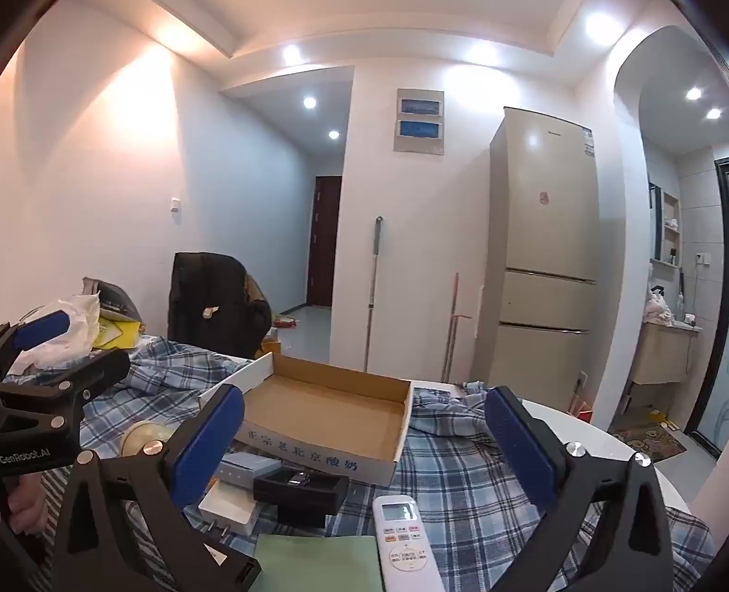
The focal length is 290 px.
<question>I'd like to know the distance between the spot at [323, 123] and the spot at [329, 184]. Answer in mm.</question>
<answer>1514 mm or so.</answer>
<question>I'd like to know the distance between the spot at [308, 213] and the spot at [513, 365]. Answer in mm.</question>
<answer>3945 mm or so.</answer>
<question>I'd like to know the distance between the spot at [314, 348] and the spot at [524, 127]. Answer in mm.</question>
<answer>2484 mm or so.</answer>
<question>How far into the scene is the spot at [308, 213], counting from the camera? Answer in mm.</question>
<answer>It's 4405 mm away.</answer>
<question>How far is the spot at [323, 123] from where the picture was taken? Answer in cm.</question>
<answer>Depth: 290.2 cm.</answer>
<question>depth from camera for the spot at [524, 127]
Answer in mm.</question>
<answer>Approximately 1043 mm.</answer>
